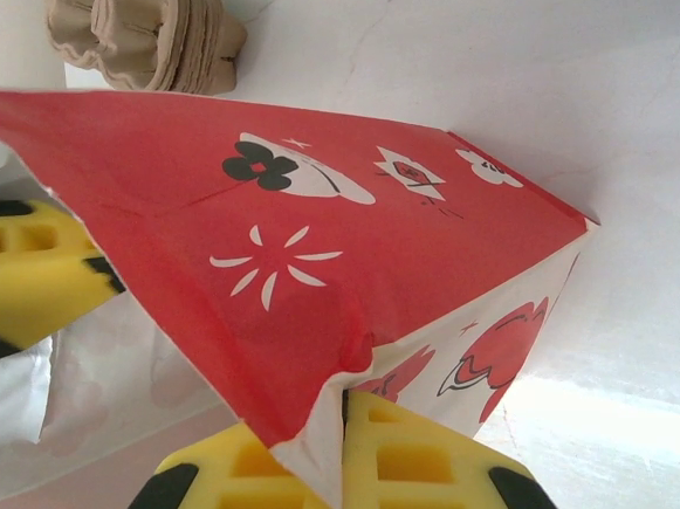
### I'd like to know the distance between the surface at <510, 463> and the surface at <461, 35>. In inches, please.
In the real scene, the surface at <510, 463> and the surface at <461, 35> are separated by 11.0 inches, point to point.

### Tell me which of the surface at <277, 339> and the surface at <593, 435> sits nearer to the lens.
Looking at the surface at <277, 339> and the surface at <593, 435>, the camera sits closer to the surface at <277, 339>.

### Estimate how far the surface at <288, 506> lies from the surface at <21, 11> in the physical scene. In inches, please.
The surface at <21, 11> and the surface at <288, 506> are 36.0 inches apart.

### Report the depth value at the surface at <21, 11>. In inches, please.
The depth of the surface at <21, 11> is 27.8 inches.

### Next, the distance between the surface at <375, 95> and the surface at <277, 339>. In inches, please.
A string stretched from the surface at <375, 95> to the surface at <277, 339> would measure 11.3 inches.

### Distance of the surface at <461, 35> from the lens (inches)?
The surface at <461, 35> has a depth from the camera of 11.2 inches.

